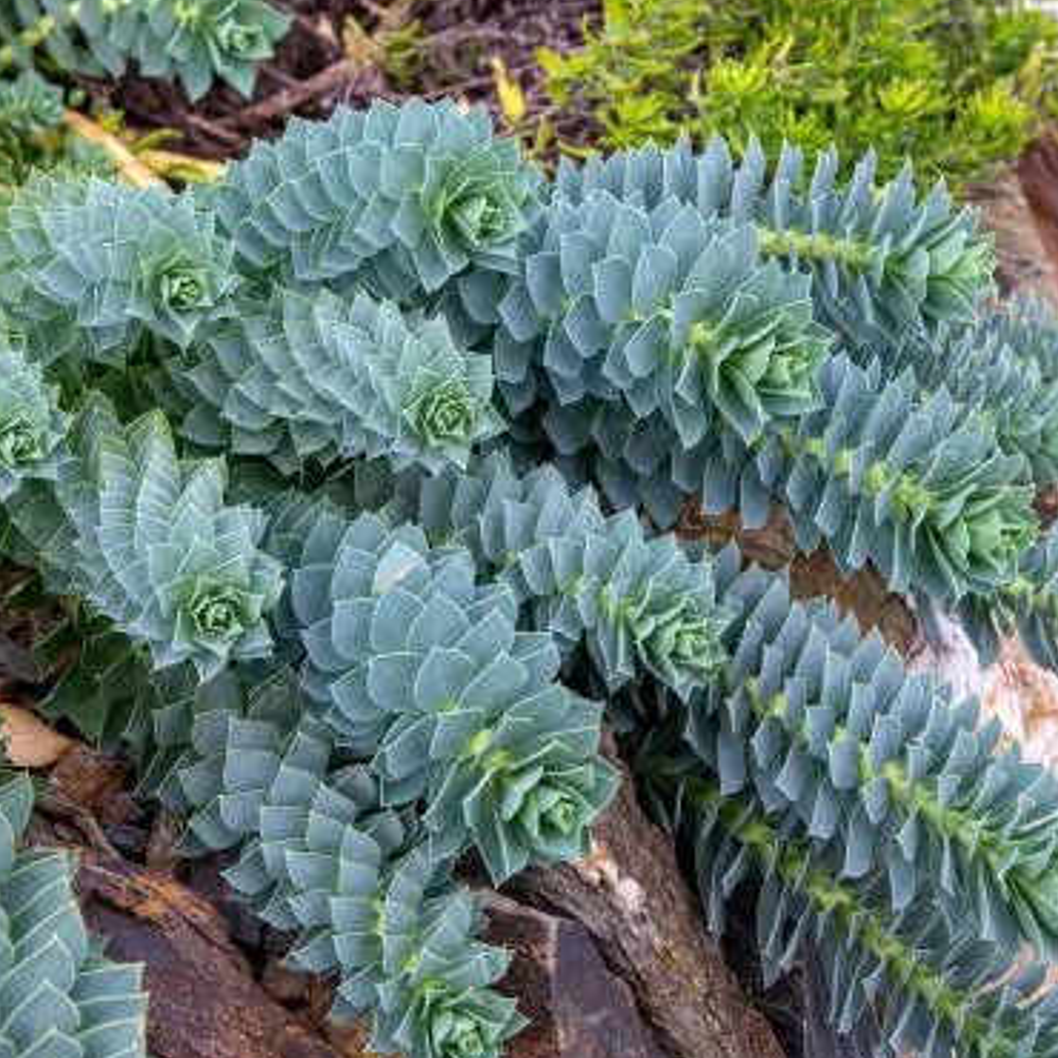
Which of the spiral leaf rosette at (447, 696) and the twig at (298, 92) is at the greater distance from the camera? twig
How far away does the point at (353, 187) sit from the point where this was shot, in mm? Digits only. 1083
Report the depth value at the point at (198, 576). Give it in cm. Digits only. 97.4
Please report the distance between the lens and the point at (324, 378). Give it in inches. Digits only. 41.1
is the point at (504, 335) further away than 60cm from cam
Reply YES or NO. YES
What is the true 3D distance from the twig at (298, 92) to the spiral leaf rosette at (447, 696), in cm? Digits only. 59.0
